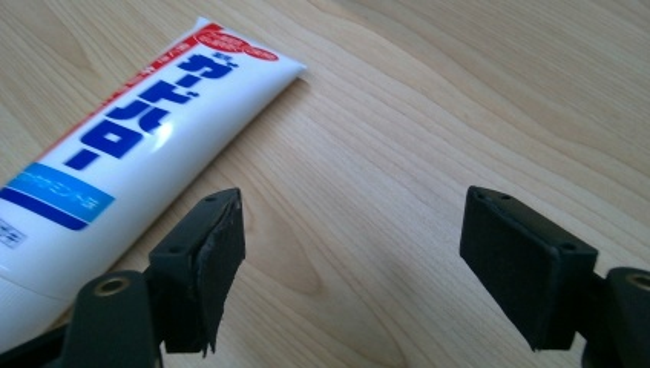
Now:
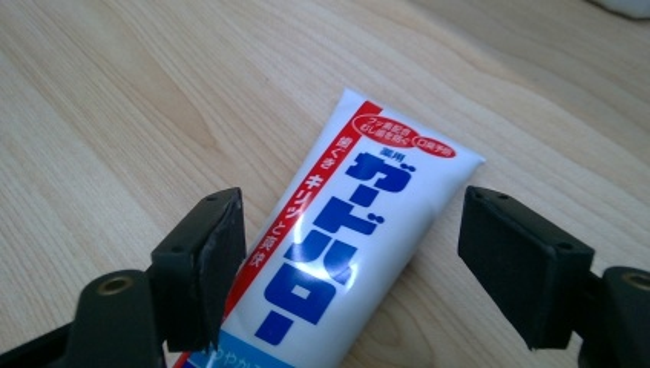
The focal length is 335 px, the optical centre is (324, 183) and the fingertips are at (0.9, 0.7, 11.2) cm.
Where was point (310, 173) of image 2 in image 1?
[147, 65]
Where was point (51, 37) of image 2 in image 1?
out of view
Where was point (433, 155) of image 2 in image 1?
[257, 58]
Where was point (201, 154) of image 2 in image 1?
[75, 72]
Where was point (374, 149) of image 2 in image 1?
[207, 52]
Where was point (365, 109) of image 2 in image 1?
[209, 28]
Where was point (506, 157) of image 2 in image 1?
[334, 72]
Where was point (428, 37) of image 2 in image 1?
out of view
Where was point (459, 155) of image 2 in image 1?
[281, 60]
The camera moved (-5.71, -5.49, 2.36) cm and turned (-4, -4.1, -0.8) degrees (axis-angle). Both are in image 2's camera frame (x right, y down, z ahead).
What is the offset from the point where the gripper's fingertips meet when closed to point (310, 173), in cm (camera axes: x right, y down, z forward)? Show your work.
In image 1: (147, 65)
Lens distortion: small
Corrected for the turn = (147, 65) rotated by (4, 4.1, 0.8) degrees = (174, 40)
Shift in x = 174 - 310 = -136 px
Pixels from centre = 174 - 324 = -150 px
Depth = (focal length * move right - pixels from centre * move ahead) / shift = (335 * (-5.71) - (-150) * 2.36) / (-136) = (-1912.85 - (-354)) / (-136) = -1558.85 / (-136) = 11.5 cm
Right of the camera = (x - centre x) * depth / focal length = (310 - 324) * 11.5 / 335 = -0.5 cm
Down from the camera = (y - centre y) * depth / focal length = (173 - 183) * 11.5 / 335 = -0.3 cm
From the fingertips = (right, down, depth) - fingertips = (-0.5, -0.3, 11.5) - (0.9, 0.7, 11.2) = (-1.4, -1.0, 0.3) cm
Between the fingers? maybe
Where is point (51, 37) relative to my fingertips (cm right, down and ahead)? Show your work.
In image 1: out of view, so can't triangulate
Estimated depth ~ 16.7 cm
Right of the camera ~ -13.8 cm
Down from the camera ~ -7.4 cm
From the fingertips = (right, down, depth) - fingertips = (-13.8, -7.4, 16.7) - (0.9, 0.7, 11.2) = (-14.7, -8.1, 5.5) cm
Between the fingers? no
